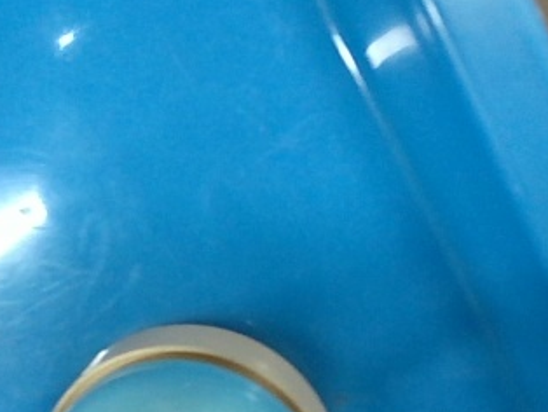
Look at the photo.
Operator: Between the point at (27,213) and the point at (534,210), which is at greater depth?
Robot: The point at (27,213), I'd say.
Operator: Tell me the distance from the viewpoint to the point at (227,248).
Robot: 14.3 cm, roughly.
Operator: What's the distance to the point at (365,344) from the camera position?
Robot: About 14.3 cm.
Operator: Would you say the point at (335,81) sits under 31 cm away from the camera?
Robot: yes
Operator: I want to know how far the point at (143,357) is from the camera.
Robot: Around 13.4 cm.
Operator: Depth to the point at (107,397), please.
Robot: Depth: 12.4 cm.
